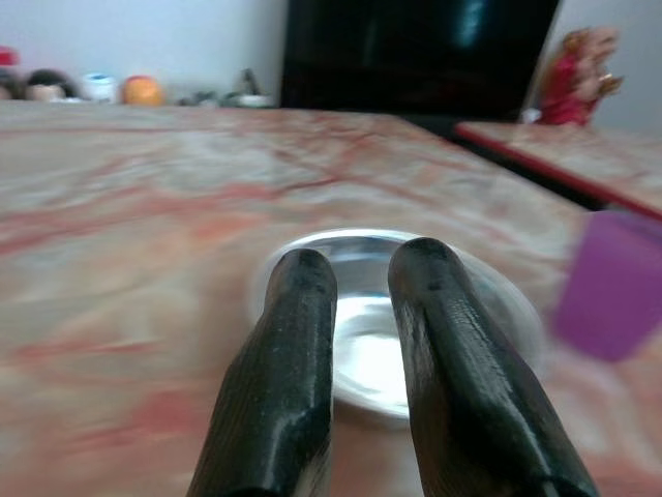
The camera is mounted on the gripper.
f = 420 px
closest to cam between the bowl at (363, 342) and pixel (49, 181)? the bowl at (363, 342)
How far is pixel (168, 162) from me, looking through this camera, in centimeters? 46.5 centimetres
I want to know how far pixel (537, 287) is from the camera. Use centimeters. 33.6 centimetres
In terms of depth, which comes first from the camera: pixel (500, 152) or pixel (104, 91)? pixel (500, 152)
How far back from the lens is pixel (178, 456), in centimeters? 17.9 centimetres
Report the point-to-point distance between pixel (104, 91) and pixel (500, 152). Use centimeters. 94.6 centimetres
How far is pixel (146, 325) from where the picture was taken, in centimeters? 24.3 centimetres
